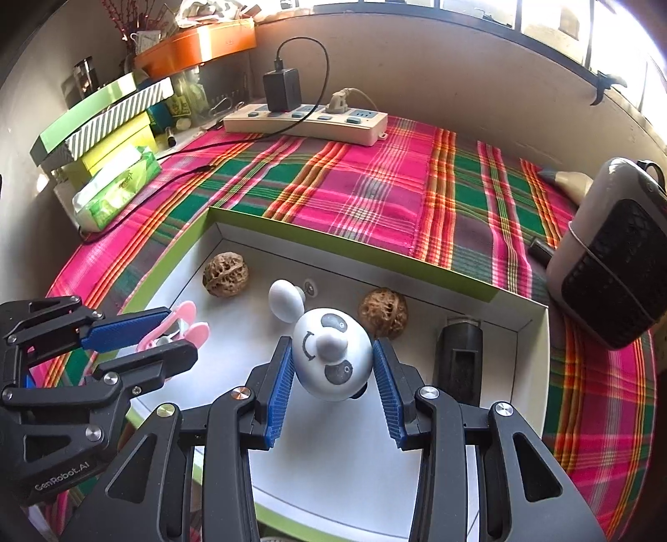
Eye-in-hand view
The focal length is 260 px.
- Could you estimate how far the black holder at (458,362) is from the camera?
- 113 millimeters
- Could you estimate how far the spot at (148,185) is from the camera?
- 271 millimeters
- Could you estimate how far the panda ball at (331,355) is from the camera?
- 104 millimeters
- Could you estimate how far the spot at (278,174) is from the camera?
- 250 millimeters
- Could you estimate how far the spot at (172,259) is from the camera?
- 154 millimeters
